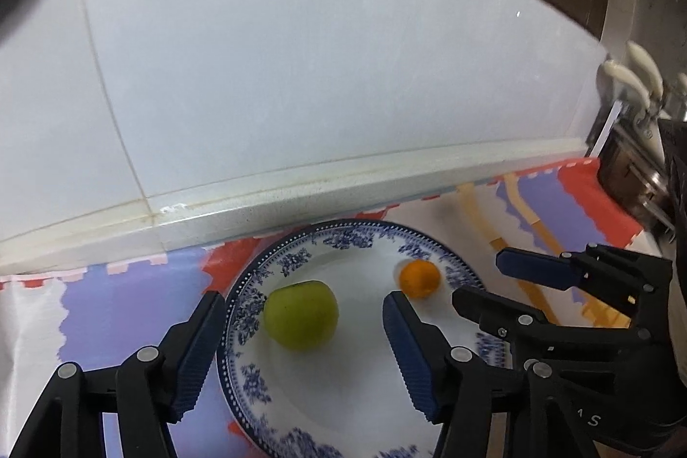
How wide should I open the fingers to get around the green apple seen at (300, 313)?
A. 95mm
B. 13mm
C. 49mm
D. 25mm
C. 49mm
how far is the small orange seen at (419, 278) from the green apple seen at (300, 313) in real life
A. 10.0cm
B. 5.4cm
A. 10.0cm
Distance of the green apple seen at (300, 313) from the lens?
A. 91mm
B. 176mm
B. 176mm
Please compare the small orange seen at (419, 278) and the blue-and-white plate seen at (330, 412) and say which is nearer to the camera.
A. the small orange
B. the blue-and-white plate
B. the blue-and-white plate
